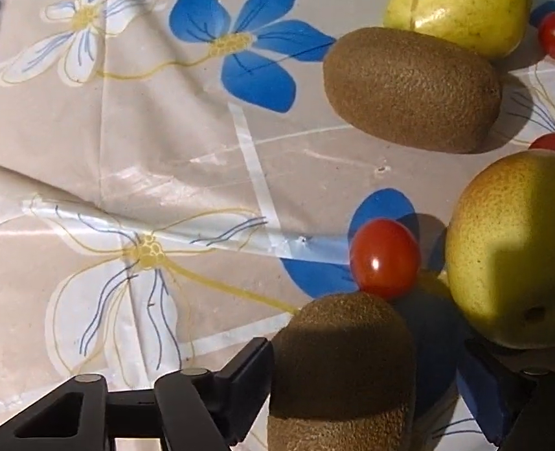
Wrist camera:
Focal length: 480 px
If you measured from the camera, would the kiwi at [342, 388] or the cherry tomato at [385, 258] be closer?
kiwi
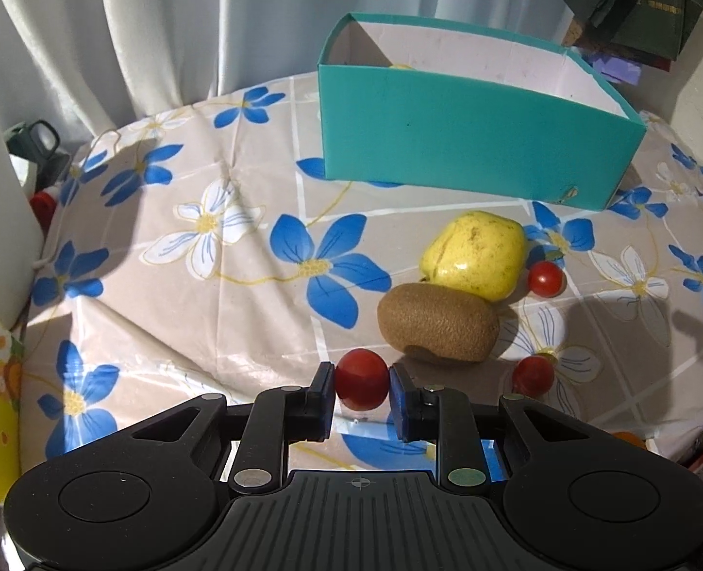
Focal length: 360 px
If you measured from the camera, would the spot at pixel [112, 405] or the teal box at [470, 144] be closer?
spot at pixel [112, 405]
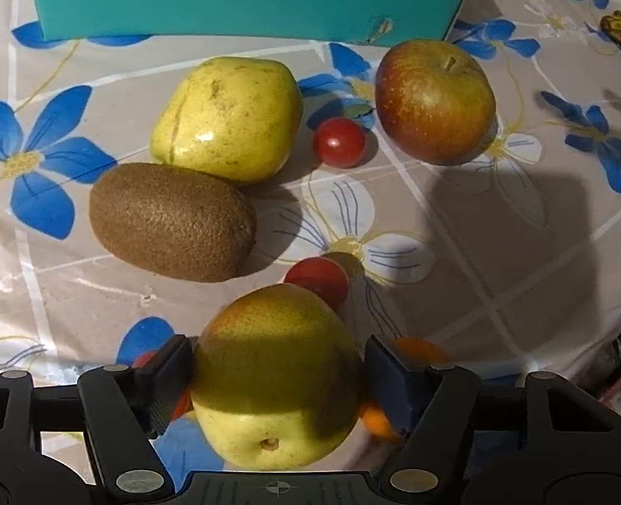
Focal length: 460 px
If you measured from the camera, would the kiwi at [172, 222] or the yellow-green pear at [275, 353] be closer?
yellow-green pear
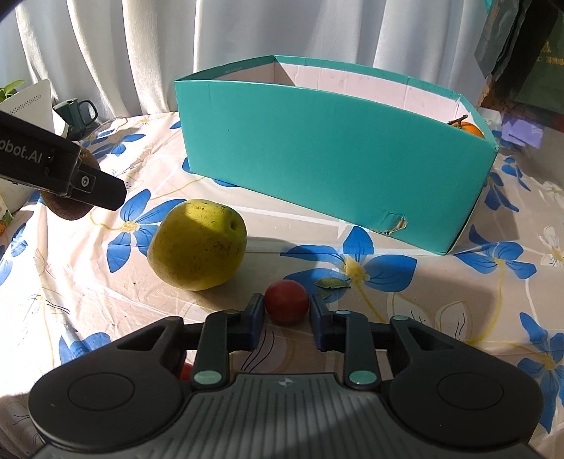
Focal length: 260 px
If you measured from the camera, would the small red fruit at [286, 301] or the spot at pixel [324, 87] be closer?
small red fruit at [286, 301]
